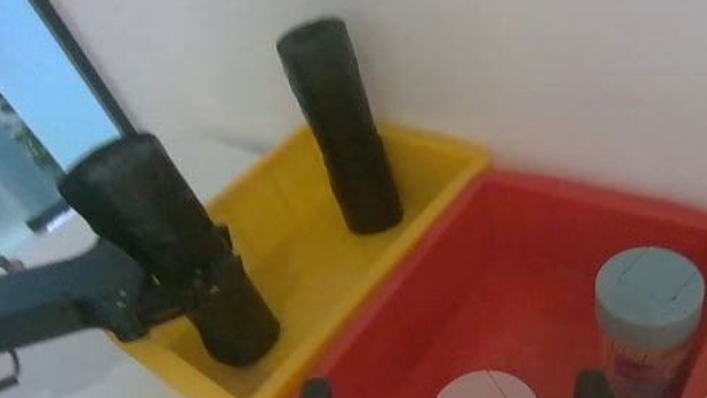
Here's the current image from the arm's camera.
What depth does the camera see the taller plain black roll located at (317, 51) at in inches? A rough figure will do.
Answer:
The taller plain black roll located at (317, 51) has a depth from the camera of 14 in.
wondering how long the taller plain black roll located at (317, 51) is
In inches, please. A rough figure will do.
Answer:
The longest side of the taller plain black roll located at (317, 51) is approximately 6 in.
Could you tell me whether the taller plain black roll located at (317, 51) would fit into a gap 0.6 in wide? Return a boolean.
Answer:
False
